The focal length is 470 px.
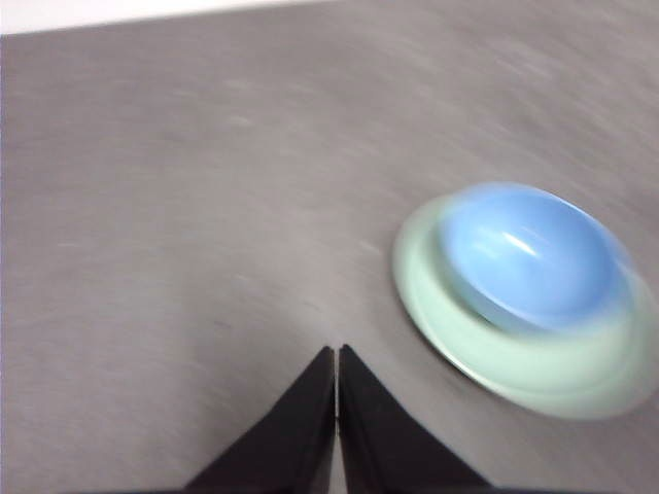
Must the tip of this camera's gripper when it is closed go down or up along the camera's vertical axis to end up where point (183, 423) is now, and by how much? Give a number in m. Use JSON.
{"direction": "down", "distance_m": 0.091}

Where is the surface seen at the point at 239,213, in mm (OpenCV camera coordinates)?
(-95, -33, 451)

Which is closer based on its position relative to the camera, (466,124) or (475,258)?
(475,258)

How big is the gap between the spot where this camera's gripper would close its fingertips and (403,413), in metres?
0.04

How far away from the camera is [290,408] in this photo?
0.294 feet

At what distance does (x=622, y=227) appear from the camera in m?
0.47

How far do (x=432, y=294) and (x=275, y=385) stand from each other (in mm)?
154

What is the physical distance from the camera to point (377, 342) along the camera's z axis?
371mm

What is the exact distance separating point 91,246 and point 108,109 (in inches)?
8.20

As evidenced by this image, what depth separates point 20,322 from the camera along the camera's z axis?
0.36 m

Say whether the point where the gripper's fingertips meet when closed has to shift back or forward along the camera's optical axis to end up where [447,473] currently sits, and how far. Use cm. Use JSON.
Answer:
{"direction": "back", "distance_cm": 5.4}

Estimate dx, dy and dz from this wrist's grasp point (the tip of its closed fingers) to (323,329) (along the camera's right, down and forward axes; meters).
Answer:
(-0.012, 0.037, 0.253)

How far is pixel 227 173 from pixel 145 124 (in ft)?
0.41

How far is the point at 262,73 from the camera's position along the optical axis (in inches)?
23.98

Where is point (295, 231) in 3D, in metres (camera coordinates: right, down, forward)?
(-0.040, -0.016, 0.440)

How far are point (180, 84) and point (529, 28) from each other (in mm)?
533

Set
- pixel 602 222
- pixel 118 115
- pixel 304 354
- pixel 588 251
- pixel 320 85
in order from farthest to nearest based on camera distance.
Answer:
pixel 320 85, pixel 118 115, pixel 602 222, pixel 588 251, pixel 304 354

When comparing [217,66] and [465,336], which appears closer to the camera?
[465,336]

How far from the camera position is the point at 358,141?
0.53 meters

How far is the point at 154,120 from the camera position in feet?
1.75

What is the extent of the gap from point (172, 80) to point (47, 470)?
1.490ft

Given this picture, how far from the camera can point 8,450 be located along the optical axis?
306 millimetres

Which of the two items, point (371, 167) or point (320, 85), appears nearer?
point (371, 167)

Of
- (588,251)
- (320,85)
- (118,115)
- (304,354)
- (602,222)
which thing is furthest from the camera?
(320,85)

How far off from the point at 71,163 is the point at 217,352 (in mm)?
276

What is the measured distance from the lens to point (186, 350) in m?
0.36

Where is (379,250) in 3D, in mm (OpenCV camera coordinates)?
(39, 3, 432)
